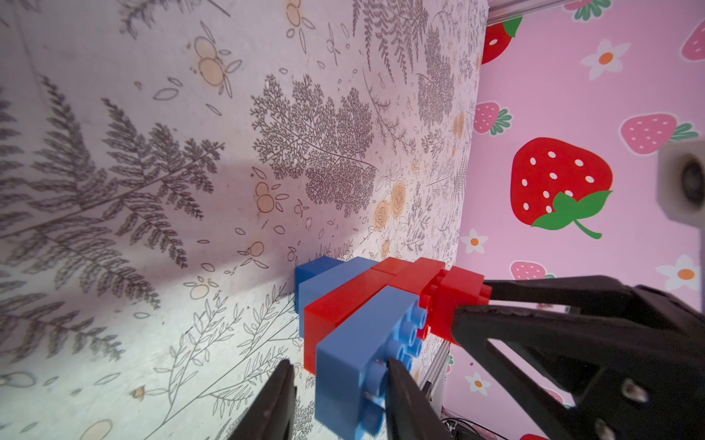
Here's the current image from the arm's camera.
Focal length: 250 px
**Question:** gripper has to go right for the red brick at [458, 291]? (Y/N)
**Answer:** Y.

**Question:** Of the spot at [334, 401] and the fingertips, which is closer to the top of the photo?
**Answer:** The fingertips.

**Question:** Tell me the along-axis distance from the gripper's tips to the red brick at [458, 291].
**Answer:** About 1.7 inches.

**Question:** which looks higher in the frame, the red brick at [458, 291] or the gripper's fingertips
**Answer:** The red brick at [458, 291].

